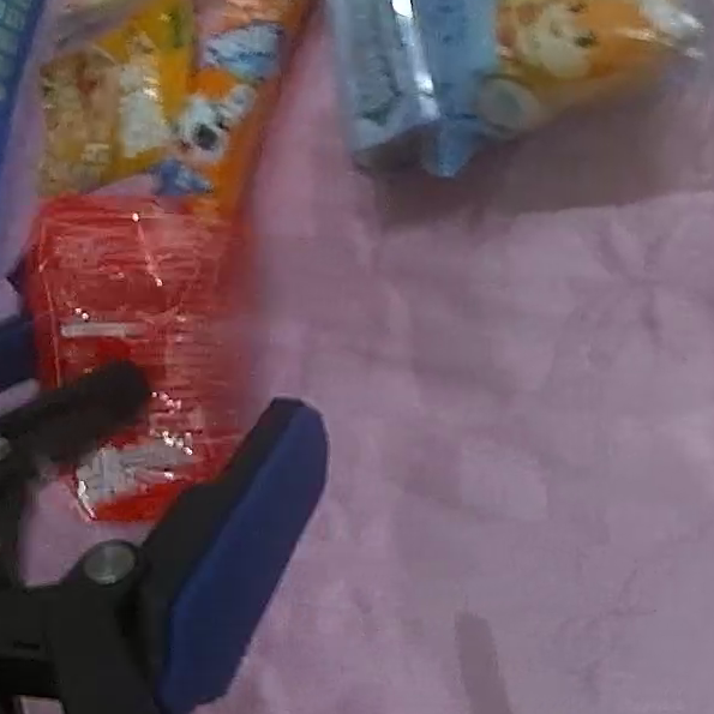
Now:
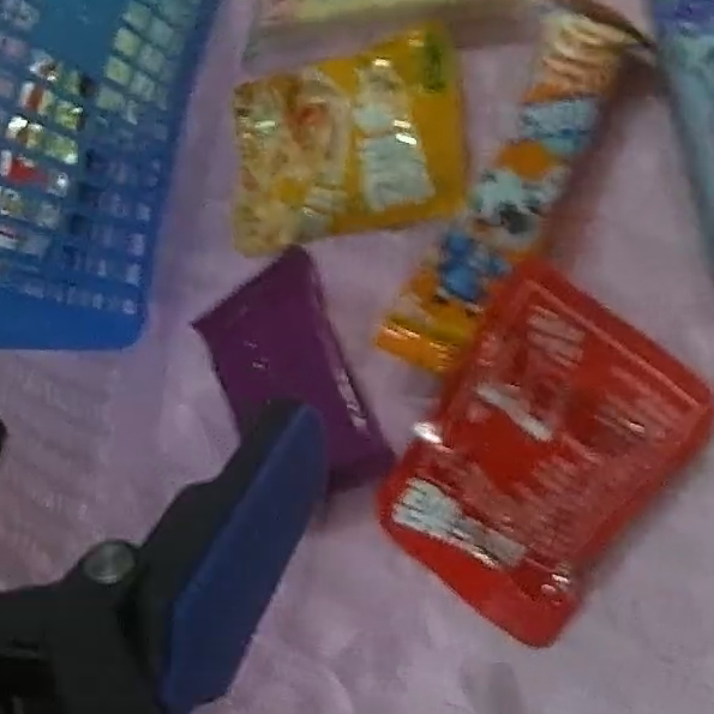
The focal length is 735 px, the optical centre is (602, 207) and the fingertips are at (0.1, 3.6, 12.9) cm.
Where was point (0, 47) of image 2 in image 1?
out of view
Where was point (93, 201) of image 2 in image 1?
out of view
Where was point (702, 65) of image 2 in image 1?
out of view
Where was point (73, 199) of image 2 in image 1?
out of view
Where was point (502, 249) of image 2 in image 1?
[199, 165]
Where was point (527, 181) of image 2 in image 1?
[214, 102]
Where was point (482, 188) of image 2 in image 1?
[184, 116]
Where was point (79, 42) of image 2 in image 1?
out of view
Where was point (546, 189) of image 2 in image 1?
[230, 106]
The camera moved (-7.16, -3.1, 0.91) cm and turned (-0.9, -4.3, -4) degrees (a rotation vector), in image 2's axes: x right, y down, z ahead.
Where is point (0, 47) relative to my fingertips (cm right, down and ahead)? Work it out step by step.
Match in image 1: out of view, so can't triangulate
Depth ~ 16.6 cm
Right of the camera ~ -18.5 cm
Down from the camera ~ -4.9 cm
From the fingertips = (right, down, depth) - fingertips = (-18.5, -4.9, 16.6) - (0.1, 3.6, 12.9) = (-18.6, -8.5, 3.7) cm
Between the fingers? no
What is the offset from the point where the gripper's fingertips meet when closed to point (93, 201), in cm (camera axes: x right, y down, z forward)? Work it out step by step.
Match in image 1: out of view, so can't triangulate
Depth ~ 20.7 cm
Right of the camera ~ -17.4 cm
Down from the camera ~ -0.2 cm
From the fingertips = (right, down, depth) - fingertips = (-17.4, -0.2, 20.7) - (0.1, 3.6, 12.9) = (-17.5, -3.8, 7.8) cm
Between the fingers? no
